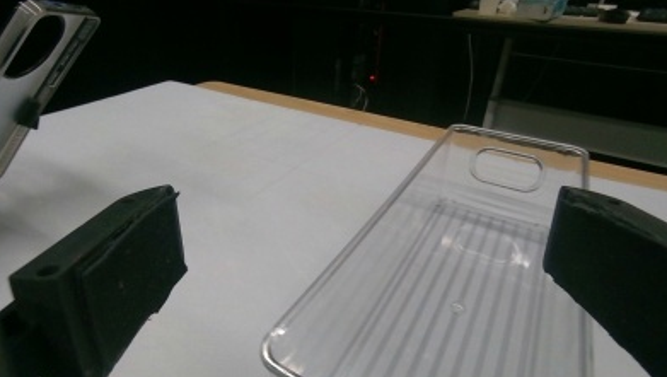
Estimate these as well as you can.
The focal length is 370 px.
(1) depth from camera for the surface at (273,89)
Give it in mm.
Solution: Approx. 1630 mm
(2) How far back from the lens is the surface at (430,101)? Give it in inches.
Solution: Approx. 69.4 in
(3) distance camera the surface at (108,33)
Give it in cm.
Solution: Approx. 122.0 cm
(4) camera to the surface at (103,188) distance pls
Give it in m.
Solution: Approx. 0.354 m
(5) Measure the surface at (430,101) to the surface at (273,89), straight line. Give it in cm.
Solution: Approx. 73.7 cm
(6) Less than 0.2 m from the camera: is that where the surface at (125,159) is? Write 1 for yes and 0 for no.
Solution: 0
